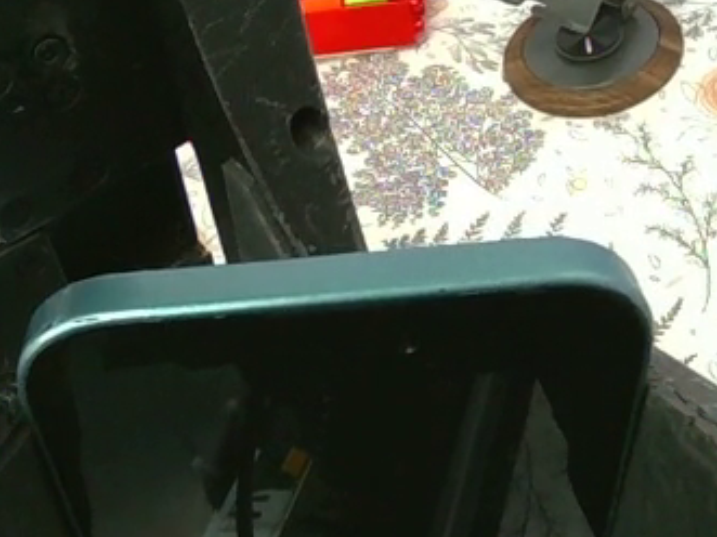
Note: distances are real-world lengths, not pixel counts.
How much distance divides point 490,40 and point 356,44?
80 millimetres

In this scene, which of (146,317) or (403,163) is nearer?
(146,317)

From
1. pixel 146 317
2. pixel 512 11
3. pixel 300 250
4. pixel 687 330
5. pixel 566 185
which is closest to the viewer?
pixel 146 317

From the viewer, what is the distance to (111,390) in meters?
0.10

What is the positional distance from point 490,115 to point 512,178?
48 millimetres

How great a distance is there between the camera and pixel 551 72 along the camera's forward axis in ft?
1.61

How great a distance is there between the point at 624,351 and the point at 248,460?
1.72 inches

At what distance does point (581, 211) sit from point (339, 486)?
35.5 cm

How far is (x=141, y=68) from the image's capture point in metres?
0.16

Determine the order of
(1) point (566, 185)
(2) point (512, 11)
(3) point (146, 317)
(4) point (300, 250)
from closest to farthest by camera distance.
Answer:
(3) point (146, 317) → (4) point (300, 250) → (1) point (566, 185) → (2) point (512, 11)

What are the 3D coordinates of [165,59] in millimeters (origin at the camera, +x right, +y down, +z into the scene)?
(-33, -36, 160)

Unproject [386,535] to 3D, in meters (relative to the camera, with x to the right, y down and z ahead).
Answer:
(0.003, 0.032, 0.115)

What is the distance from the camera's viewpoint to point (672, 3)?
0.51 metres

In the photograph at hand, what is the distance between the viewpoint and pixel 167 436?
0.10m

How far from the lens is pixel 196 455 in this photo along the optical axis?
107 millimetres

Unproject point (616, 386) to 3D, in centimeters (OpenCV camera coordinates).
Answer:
(2.9, 1.3, 10.5)

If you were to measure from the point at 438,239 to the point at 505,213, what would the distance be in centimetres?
3.5

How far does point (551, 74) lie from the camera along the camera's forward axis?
48.9 centimetres

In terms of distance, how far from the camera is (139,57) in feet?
0.52

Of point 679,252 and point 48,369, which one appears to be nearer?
point 48,369

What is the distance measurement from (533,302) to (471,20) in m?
0.48

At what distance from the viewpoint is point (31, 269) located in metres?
0.17

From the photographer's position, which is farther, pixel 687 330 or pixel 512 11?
pixel 512 11
